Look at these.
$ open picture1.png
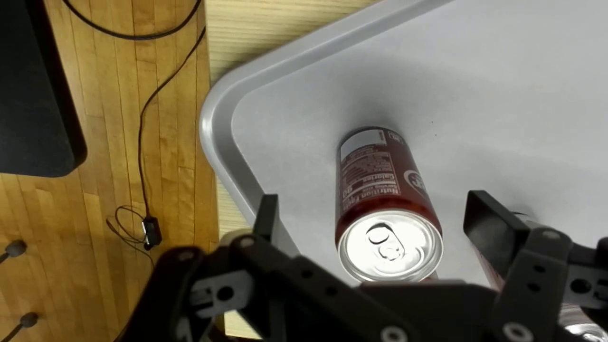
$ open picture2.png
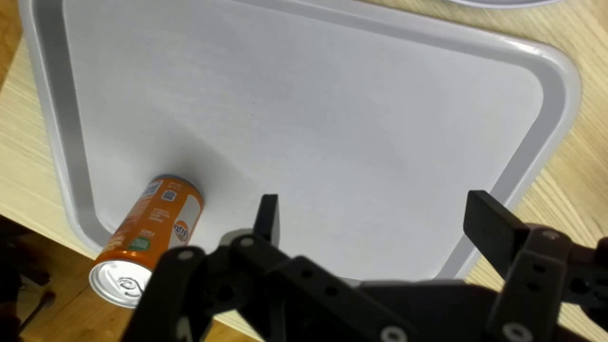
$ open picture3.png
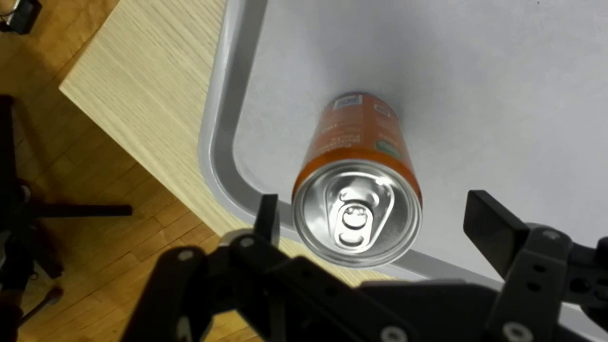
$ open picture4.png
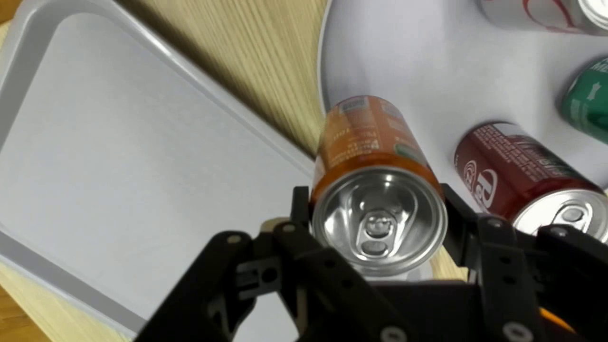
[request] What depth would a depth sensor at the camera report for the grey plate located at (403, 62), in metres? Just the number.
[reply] 0.258
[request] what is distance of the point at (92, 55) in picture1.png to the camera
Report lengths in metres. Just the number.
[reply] 0.984
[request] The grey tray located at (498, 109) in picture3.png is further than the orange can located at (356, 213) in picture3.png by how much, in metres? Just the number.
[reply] 0.075
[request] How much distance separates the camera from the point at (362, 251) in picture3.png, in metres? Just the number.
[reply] 0.147
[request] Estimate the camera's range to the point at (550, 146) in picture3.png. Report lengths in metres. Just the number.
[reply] 0.221
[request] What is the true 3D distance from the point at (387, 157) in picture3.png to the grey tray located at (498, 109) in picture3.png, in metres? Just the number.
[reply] 0.121
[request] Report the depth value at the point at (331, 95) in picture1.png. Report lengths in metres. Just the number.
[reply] 0.249
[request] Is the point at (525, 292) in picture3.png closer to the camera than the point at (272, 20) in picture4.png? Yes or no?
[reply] Yes
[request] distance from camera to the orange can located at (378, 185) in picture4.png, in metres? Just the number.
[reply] 0.135
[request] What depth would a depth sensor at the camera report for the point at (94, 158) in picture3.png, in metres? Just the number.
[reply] 1.154
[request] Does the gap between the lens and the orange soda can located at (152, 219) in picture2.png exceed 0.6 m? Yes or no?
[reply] No
